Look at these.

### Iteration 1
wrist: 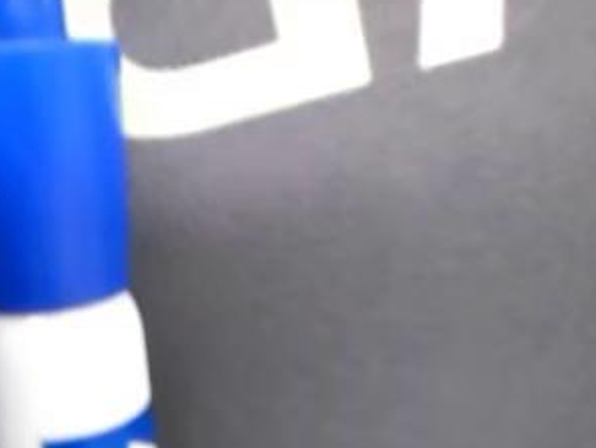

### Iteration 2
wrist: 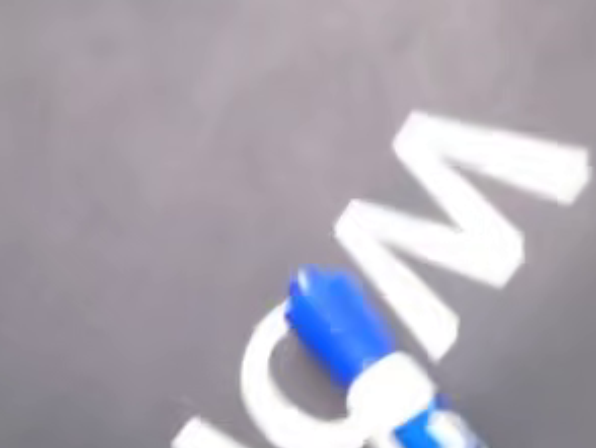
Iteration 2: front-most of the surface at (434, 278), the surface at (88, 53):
the surface at (434, 278)
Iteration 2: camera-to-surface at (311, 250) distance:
0.19 m
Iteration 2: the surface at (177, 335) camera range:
0.20 m
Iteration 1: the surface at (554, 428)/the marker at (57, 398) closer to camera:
the marker at (57, 398)
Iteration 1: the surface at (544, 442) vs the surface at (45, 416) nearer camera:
the surface at (45, 416)
